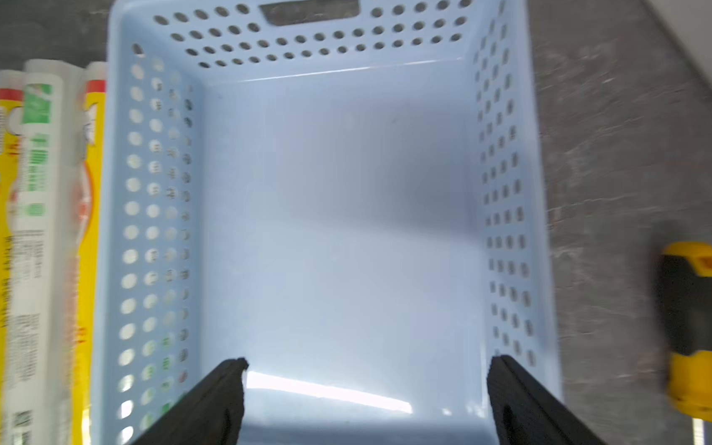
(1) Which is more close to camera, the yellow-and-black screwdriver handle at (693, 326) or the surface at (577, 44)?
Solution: The yellow-and-black screwdriver handle at (693, 326).
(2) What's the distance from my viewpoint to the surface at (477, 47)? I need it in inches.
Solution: 8.3 inches.
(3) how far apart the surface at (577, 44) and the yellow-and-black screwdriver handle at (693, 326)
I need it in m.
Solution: 0.212 metres.
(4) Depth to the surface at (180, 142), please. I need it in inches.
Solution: 9.0 inches.
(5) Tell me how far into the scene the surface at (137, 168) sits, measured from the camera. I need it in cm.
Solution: 19.2 centimetres.
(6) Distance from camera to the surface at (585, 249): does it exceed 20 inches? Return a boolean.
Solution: False
